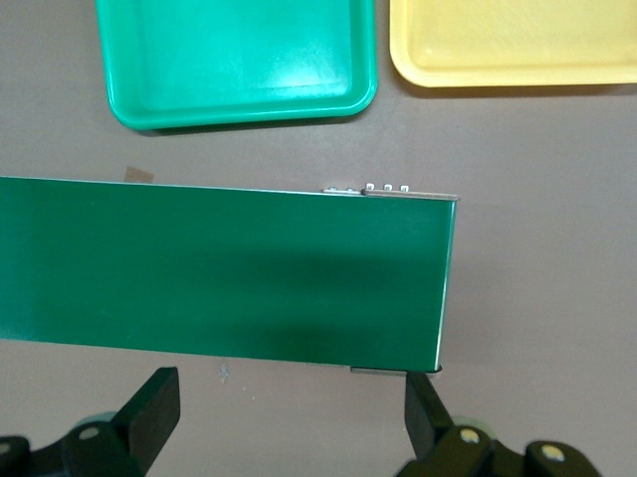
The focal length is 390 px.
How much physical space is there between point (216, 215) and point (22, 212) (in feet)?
0.562

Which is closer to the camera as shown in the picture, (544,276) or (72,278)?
(72,278)

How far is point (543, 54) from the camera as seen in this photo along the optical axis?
355 millimetres

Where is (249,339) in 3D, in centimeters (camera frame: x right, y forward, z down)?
(-6.3, 33.6, 8.7)

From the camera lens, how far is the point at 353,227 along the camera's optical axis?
12.60 inches

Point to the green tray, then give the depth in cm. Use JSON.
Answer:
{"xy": [239, 60], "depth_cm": 37.0}

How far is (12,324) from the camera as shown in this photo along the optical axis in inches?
13.56

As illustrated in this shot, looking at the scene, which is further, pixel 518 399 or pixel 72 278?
pixel 518 399

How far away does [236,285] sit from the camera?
33.1 centimetres

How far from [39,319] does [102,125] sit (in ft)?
0.643

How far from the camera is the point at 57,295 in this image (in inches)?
13.35

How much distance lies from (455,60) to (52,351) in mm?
523

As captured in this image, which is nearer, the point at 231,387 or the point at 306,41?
the point at 306,41

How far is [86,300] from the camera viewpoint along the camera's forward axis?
1.110ft

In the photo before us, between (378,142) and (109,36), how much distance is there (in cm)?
27.0

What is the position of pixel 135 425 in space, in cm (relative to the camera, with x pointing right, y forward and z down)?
(-5.6, 11.5, 5.6)

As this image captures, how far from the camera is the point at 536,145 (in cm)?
36.8

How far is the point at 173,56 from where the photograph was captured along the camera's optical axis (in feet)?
1.225
